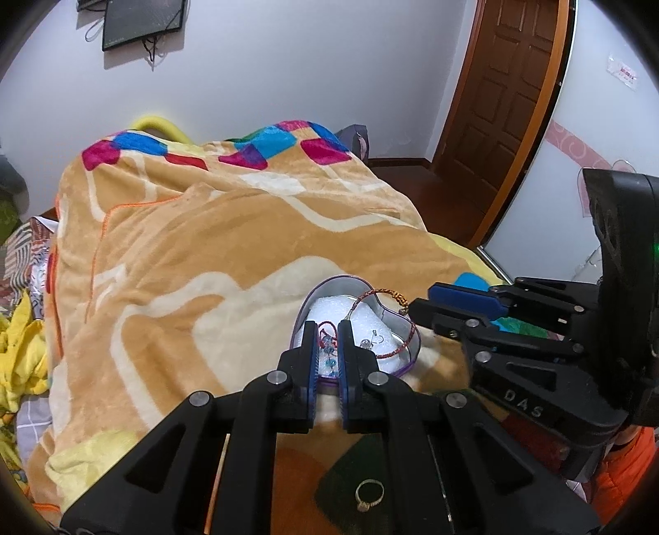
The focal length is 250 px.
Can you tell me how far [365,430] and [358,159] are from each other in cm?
65.5

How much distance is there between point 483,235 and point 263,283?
3.935ft

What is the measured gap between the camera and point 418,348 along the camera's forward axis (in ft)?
0.58

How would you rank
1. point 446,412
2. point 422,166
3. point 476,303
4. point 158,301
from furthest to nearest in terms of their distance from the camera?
point 422,166, point 158,301, point 476,303, point 446,412

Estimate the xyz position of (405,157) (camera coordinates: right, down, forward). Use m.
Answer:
(0.630, -0.906, 1.925)

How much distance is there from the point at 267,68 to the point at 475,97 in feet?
4.81

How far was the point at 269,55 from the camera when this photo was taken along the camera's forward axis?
92.1cm

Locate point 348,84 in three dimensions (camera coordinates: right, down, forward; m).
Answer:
(0.108, -1.086, 1.242)

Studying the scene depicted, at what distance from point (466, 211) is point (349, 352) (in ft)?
6.20

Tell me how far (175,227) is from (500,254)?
131.0 centimetres

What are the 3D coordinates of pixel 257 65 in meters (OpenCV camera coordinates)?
(-0.365, -1.006, 0.938)

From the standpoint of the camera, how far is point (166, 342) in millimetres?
168

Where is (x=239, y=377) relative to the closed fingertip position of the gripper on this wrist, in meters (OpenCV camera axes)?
(-0.069, 0.050, 0.040)

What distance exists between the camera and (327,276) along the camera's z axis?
0.833 ft

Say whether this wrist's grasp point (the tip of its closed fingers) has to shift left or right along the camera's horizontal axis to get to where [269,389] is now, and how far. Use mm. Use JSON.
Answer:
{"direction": "left", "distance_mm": 19}

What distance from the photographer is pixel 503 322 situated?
9.08 inches

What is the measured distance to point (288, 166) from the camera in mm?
587

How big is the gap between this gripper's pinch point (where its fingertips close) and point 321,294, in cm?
8.5

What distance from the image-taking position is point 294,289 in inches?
9.34

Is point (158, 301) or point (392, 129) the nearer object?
point (158, 301)

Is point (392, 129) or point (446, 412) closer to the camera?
point (446, 412)

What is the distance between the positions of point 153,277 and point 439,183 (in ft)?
6.88

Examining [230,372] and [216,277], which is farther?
[216,277]

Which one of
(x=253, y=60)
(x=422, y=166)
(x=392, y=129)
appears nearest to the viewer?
(x=253, y=60)

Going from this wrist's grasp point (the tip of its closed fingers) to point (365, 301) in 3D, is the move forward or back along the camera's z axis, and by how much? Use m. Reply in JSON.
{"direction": "forward", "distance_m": 0.087}

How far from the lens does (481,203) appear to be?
1.63 metres

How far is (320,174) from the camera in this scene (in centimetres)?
57.2
